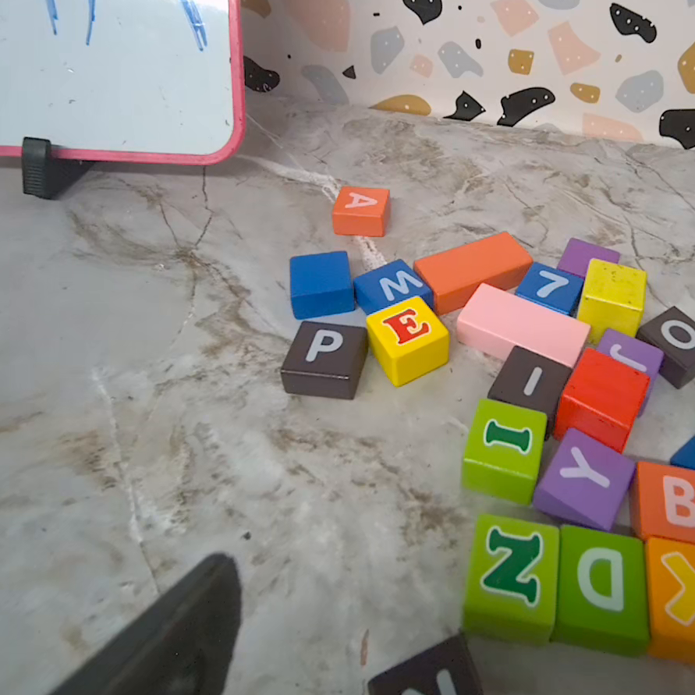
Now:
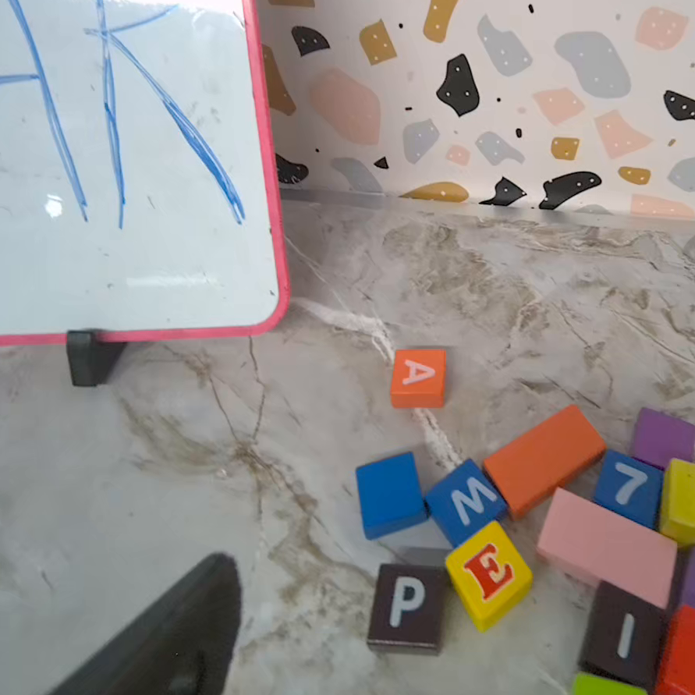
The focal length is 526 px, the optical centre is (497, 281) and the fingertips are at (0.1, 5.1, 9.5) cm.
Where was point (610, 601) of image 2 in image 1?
[521, 358]
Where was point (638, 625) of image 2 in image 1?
[545, 374]
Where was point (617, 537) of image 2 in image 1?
[533, 317]
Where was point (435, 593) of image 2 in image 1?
[354, 353]
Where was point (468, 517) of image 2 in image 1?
[393, 295]
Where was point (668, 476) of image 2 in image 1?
[585, 271]
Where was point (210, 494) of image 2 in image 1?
[145, 279]
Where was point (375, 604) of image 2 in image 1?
[292, 347]
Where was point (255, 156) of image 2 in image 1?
out of view
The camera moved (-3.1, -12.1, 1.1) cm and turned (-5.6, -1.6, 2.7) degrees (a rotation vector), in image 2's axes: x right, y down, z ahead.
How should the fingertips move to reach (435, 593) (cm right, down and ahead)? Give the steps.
In image 1: (354, 353)
Lens distortion: small
Corrected for the turn = (354, 353) rotated by (5.6, 1.6, -2.7) degrees = (373, 307)
Parallax in y = 307 - 593 = -286 px
Pixels from centre = 307 - 281 = 26 px
Depth = (focal length × move down - pixels from centre × move ahead) / parallax = (526 × (-12.1) - 26 × 1.1) / (-286) = (-6364.6 - 28.6) / (-286) = -6393.2 / (-286) = 22.4 cm
Right of the camera ≈ -2.6 cm
Down from the camera ≈ 12.5 cm
Offset = (right, down, depth) - fingertips = (-2.6, 12.5, 22.4) - (0.1, 5.1, 9.5) = (-2.7, 7.4, 12.9) cm
Would the fingertips close on that exact spot? no
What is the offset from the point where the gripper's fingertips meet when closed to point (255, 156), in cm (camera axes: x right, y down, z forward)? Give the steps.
In image 1: out of view, so can't triangulate
Depth by eye ≈ 28.3 cm
Right of the camera ≈ -13.1 cm
Down from the camera ≈ -6.3 cm
Offset = (right, down, depth) - fingertips = (-13.1, -6.3, 28.3) - (0.1, 5.1, 9.5) = (-13.2, -11.4, 18.8) cm
Would the fingertips close on that exact spot? no
